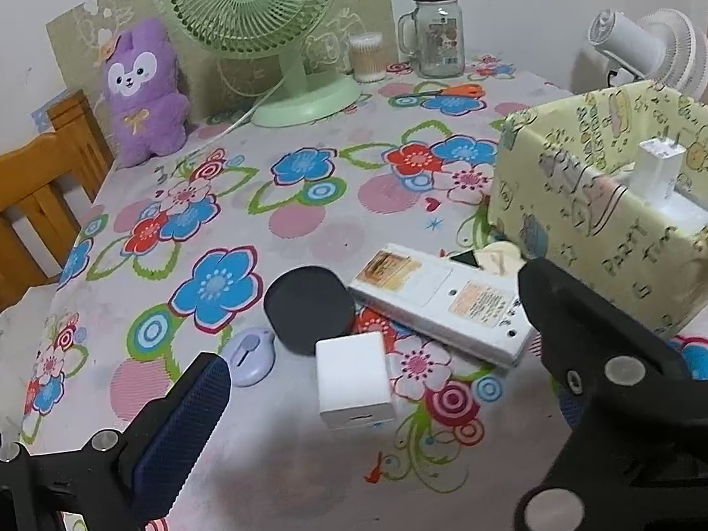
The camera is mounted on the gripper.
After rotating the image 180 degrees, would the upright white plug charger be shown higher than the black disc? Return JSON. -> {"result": "no"}
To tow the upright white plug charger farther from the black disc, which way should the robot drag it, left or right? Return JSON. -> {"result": "right"}
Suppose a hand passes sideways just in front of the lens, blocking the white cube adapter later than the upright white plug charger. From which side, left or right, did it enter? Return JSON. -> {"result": "right"}
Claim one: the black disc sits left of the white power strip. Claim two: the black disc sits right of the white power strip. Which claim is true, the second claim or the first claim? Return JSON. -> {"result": "the first claim"}
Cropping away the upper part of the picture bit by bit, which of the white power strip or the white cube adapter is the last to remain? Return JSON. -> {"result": "the white cube adapter"}
